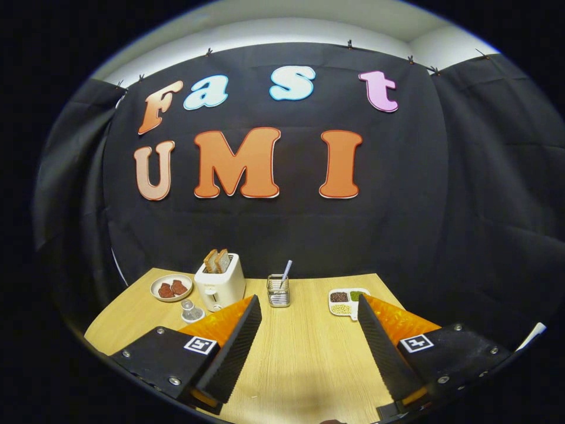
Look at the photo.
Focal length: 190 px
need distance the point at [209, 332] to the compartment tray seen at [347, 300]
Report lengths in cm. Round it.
60
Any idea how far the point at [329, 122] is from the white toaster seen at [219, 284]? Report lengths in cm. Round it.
76
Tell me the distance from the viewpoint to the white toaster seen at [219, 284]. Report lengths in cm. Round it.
51
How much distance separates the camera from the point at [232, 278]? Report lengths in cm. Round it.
57
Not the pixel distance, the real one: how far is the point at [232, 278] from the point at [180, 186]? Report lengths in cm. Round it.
52
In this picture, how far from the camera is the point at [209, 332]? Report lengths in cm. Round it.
8
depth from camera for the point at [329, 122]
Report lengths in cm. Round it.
67
